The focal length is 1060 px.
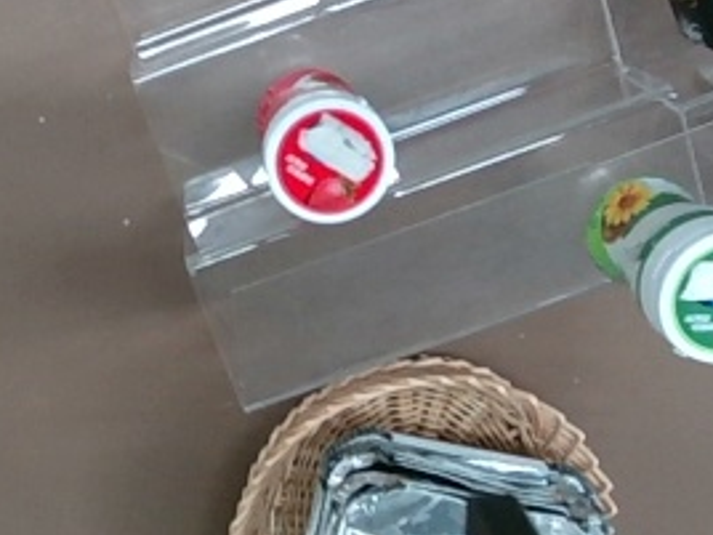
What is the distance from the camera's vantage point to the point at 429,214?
1.955 feet

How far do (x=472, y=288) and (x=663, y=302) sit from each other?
13.9 centimetres

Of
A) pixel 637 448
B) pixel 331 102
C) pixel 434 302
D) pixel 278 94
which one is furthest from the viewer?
pixel 637 448

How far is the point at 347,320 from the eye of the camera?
1.667 ft

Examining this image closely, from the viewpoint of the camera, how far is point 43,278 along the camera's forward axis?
23.62 inches

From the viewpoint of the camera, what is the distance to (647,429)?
0.683 m

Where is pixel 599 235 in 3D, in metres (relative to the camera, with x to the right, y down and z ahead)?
(0.101, -0.014, 0.458)

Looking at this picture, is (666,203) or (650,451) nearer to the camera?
(666,203)

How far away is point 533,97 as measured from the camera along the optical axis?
0.593m

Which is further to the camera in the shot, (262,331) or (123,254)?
(123,254)

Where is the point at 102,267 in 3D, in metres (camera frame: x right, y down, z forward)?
(-0.146, 0.001, 0.603)

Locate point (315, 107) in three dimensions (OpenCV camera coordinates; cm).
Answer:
(-1.6, -6.2, 40.8)

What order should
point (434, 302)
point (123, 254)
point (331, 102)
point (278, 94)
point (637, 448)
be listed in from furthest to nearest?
1. point (637, 448)
2. point (123, 254)
3. point (434, 302)
4. point (278, 94)
5. point (331, 102)

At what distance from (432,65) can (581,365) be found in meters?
0.207

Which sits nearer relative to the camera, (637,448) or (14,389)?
(14,389)

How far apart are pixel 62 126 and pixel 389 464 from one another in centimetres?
25.8

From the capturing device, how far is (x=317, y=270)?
0.504 m

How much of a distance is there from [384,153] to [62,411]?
314 mm

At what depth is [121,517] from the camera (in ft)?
2.168

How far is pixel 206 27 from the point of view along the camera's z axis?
0.555 metres

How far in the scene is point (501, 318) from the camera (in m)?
0.519

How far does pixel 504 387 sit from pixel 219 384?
167 millimetres

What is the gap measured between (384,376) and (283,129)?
9.89 inches
